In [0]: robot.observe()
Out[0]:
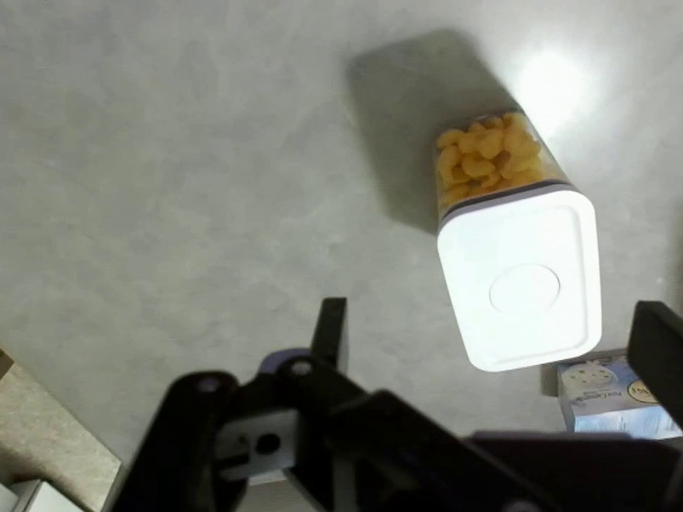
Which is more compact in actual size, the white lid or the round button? The round button.
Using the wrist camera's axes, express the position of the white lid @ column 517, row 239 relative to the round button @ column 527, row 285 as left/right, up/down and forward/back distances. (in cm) 1.3 cm left, 3.3 cm up and 2.6 cm back.
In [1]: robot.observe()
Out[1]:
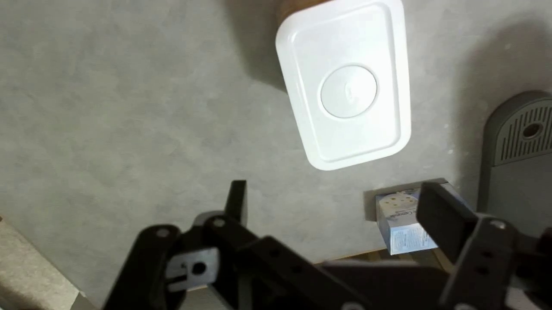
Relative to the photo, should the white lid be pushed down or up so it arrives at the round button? Down.
